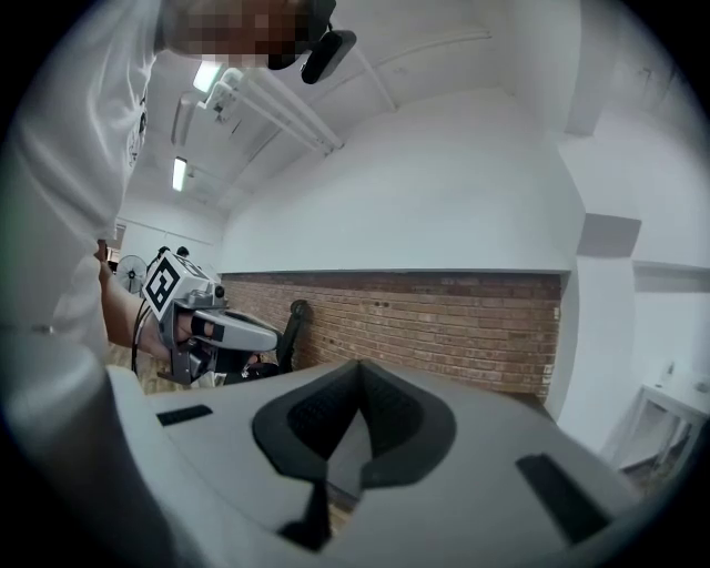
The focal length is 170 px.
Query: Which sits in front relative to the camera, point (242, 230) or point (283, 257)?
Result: point (283, 257)
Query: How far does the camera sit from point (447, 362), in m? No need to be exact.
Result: 0.9
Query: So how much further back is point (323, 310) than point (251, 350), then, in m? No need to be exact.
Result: 1.3
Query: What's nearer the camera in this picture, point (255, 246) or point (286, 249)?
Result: point (286, 249)
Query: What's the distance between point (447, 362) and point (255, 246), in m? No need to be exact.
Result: 2.6
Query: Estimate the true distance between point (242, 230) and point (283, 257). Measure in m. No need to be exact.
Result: 2.0
